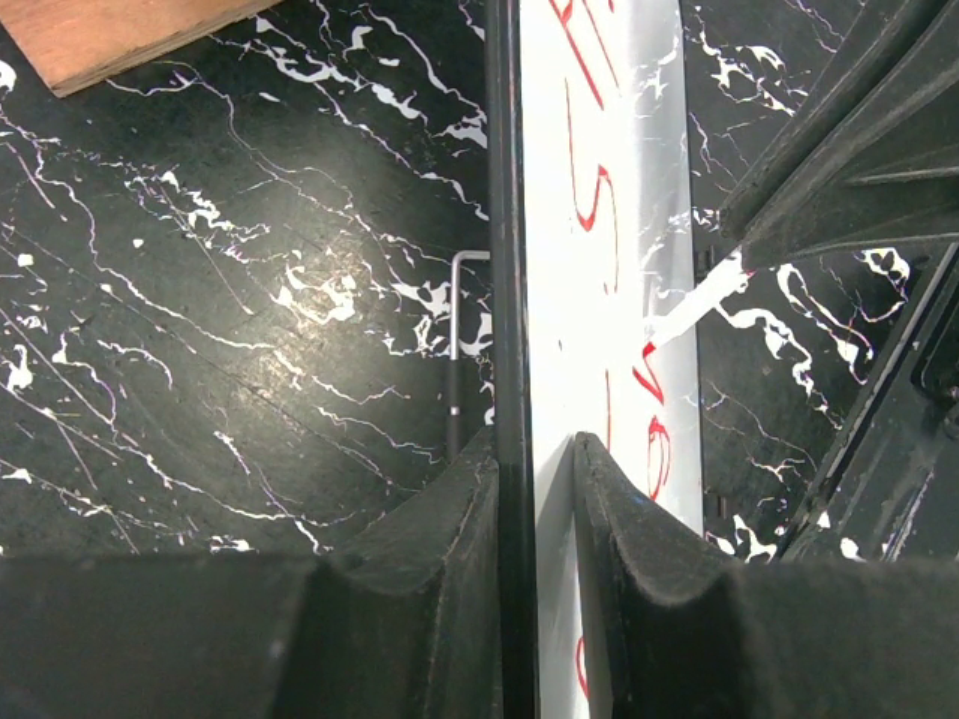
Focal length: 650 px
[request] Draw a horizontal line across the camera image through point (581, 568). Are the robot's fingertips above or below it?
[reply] Above.
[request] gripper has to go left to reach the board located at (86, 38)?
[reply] Yes.
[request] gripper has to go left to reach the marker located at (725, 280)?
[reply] No.
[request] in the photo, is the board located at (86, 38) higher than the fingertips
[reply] Yes.
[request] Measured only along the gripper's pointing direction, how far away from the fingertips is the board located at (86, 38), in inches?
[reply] 9.2 in.
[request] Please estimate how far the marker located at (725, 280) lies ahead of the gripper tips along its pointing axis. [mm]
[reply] 75 mm.
